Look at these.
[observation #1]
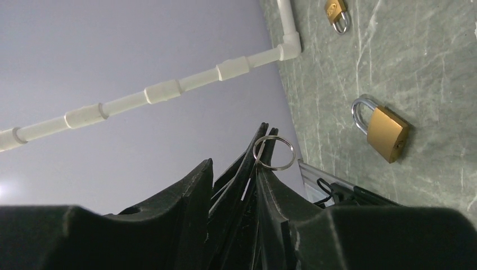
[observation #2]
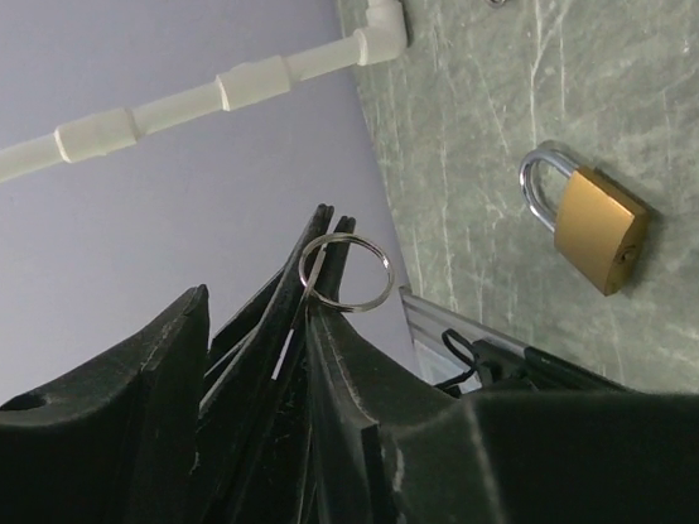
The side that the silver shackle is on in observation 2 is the right.
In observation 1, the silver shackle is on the right.
